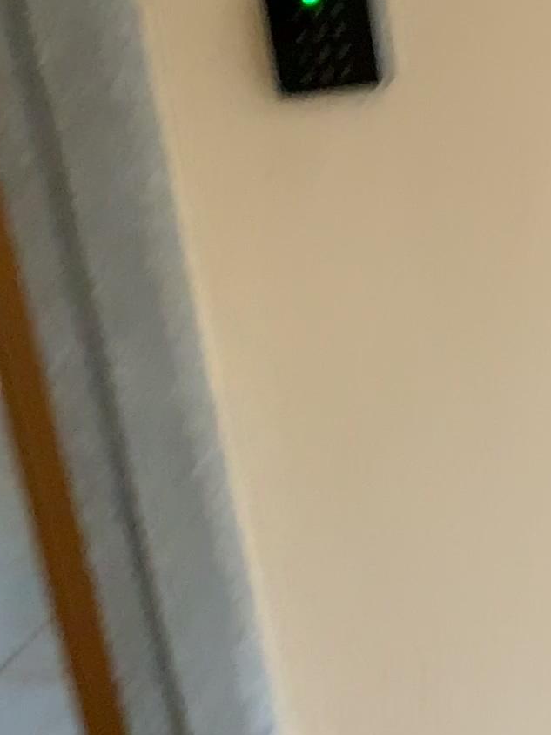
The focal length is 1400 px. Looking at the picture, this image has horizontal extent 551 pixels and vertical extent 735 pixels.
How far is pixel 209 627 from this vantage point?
1196 mm

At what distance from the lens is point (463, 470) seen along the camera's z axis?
1097 millimetres

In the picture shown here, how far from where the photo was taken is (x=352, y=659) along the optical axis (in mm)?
1193

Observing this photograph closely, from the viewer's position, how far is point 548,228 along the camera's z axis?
1.01 meters

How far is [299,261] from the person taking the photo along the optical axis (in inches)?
42.9

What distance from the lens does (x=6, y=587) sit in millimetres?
3252

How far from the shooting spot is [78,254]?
1106 mm

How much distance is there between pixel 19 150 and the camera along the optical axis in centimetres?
109

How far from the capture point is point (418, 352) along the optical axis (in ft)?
3.53
